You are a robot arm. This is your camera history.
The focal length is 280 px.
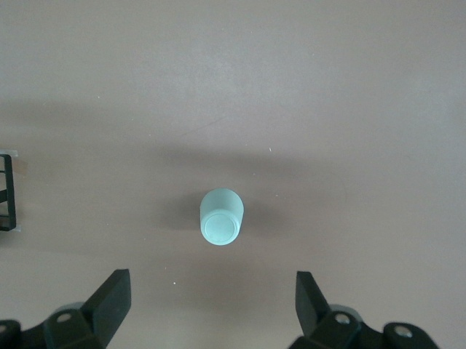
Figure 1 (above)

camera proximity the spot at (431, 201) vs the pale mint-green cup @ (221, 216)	The pale mint-green cup @ (221, 216).
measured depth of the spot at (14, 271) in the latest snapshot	50.7 cm.
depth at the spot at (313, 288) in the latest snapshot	12.7 cm.
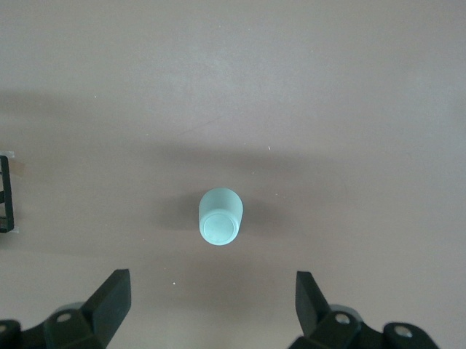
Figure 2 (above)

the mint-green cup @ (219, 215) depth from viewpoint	39.5 cm.
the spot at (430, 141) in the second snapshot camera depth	46.2 cm.
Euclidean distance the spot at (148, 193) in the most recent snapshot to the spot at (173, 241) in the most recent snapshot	9.7 cm.
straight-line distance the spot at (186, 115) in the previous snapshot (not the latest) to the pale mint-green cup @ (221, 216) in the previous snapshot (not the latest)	17.4 cm.
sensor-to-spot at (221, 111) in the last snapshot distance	44.7 cm.
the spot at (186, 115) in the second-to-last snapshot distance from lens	45.2 cm.
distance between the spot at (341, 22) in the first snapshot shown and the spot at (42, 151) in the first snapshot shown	51.9 cm.
